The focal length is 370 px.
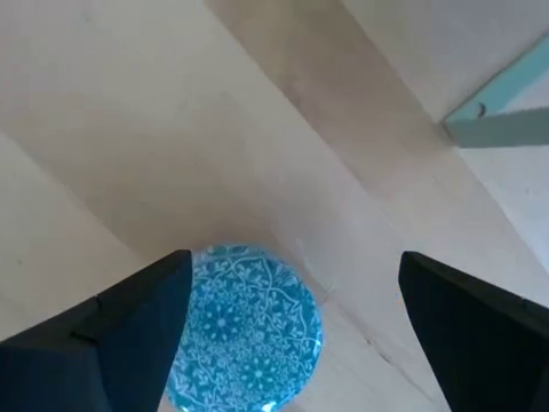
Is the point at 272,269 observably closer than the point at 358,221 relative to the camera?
Yes

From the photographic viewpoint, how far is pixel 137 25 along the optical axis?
144 millimetres

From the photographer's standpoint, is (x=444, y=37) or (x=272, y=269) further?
(x=444, y=37)

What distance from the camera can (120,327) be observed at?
0.064m

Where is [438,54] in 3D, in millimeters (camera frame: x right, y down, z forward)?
(76, -70, 173)

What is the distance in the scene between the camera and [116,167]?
0.147 m

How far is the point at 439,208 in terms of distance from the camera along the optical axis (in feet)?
0.593

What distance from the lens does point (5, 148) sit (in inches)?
5.43

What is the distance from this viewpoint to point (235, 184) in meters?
0.158

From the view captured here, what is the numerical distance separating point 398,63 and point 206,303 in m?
0.135

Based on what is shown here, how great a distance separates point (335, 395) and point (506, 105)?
162 millimetres

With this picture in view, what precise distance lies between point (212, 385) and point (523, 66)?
7.82 inches

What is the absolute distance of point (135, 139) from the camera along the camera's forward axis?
14.8cm

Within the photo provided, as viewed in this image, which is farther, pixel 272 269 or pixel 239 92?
pixel 239 92

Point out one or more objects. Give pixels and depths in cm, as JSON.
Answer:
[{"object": "blue patterned tin", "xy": [249, 326], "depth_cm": 11.5}]

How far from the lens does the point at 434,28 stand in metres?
0.171

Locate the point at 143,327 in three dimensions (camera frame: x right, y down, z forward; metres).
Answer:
(-0.026, 0.024, 0.073)

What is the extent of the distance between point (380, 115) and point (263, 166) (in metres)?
0.059
